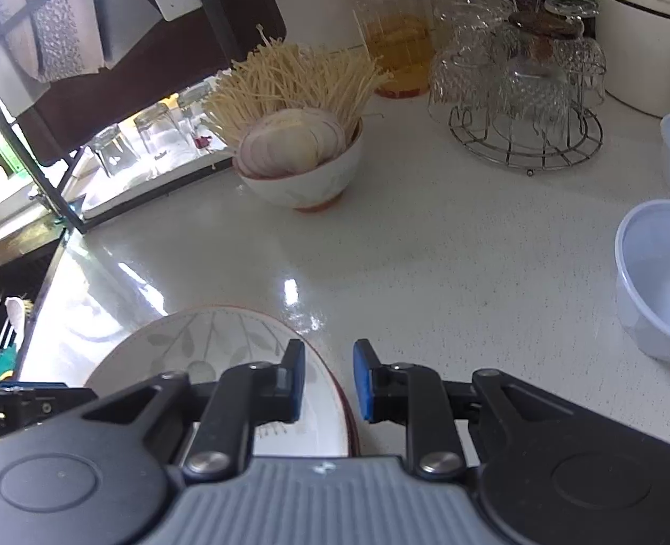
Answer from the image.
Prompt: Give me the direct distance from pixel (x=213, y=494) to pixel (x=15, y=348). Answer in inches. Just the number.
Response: 25.7

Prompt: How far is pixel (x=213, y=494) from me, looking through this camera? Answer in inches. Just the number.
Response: 1.9

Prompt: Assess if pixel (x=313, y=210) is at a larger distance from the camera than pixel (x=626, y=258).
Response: yes

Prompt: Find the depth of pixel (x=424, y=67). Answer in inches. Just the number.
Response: 17.3

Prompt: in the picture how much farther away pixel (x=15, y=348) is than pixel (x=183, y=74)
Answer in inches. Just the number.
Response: 2.7

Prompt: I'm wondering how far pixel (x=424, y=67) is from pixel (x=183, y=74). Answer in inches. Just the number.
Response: 11.6

